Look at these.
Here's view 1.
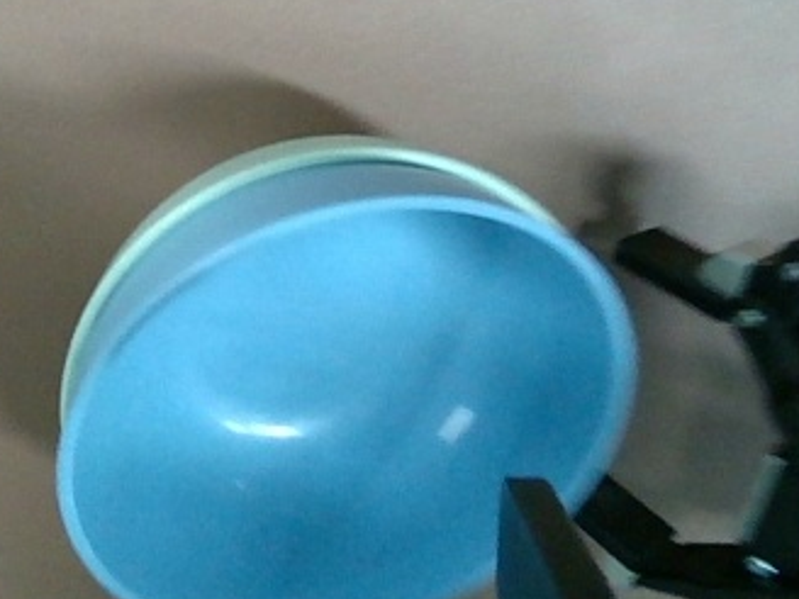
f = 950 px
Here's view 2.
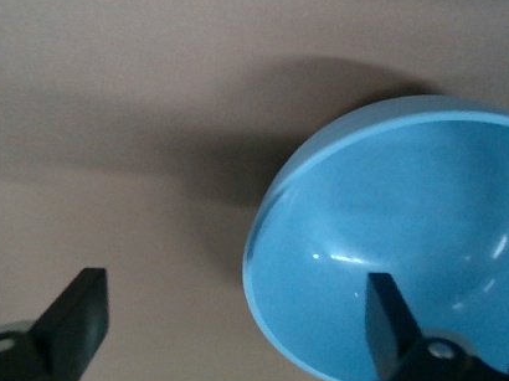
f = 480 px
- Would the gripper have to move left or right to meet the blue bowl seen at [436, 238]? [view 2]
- right
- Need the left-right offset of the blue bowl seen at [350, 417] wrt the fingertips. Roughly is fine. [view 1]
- right by 29 millimeters
